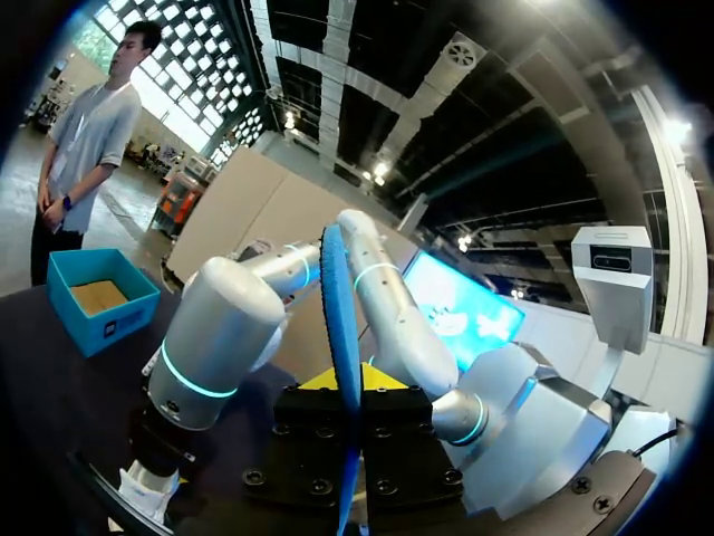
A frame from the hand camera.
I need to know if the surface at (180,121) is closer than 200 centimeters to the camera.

No

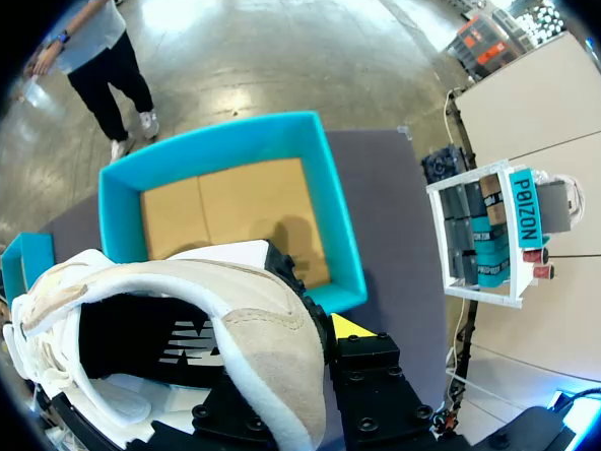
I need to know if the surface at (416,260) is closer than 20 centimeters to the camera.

No

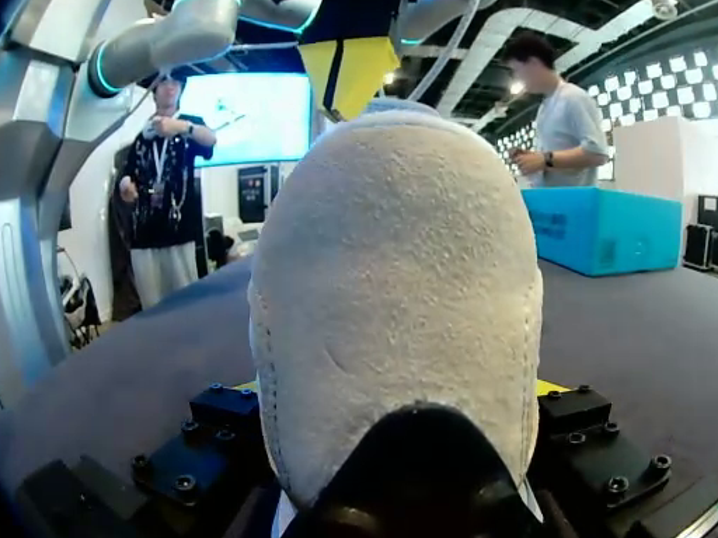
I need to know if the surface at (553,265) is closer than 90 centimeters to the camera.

Yes

